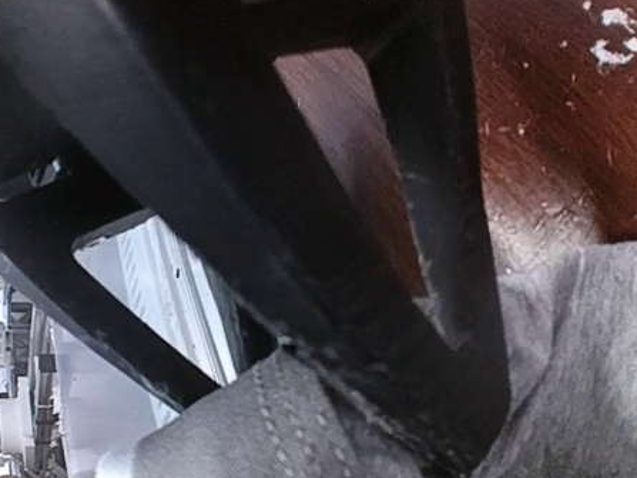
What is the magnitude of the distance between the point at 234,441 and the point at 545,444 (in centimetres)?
5.3

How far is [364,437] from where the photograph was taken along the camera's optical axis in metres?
0.060

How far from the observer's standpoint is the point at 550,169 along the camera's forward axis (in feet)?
0.292

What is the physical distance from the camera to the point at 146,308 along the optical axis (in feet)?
0.866

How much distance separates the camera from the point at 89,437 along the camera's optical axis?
421mm

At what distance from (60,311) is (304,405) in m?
0.048

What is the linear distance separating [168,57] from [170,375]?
0.216 ft

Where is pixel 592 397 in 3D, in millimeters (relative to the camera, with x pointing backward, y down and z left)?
(-69, 26, -45)

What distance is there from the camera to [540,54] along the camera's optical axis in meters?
0.091

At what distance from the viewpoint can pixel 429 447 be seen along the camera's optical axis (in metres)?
0.060

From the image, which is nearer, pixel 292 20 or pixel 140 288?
pixel 292 20

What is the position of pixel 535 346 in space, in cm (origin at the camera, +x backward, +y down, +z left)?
(-7.9, 1.9, -3.9)

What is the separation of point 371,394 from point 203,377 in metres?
0.045

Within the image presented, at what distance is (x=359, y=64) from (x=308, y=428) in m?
0.109

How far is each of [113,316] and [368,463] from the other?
0.052 m

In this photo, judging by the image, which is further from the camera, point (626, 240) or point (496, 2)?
point (496, 2)

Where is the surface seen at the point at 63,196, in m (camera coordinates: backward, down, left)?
(-0.083, -0.008, 0.048)

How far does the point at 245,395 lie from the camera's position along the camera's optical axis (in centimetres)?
6.3

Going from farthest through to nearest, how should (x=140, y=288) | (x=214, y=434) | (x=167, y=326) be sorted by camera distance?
(x=140, y=288), (x=167, y=326), (x=214, y=434)

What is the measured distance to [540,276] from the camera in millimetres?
86

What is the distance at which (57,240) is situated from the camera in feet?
0.262

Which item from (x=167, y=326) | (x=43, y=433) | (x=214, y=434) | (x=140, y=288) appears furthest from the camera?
(x=43, y=433)

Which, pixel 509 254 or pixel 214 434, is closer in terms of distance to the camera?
pixel 214 434
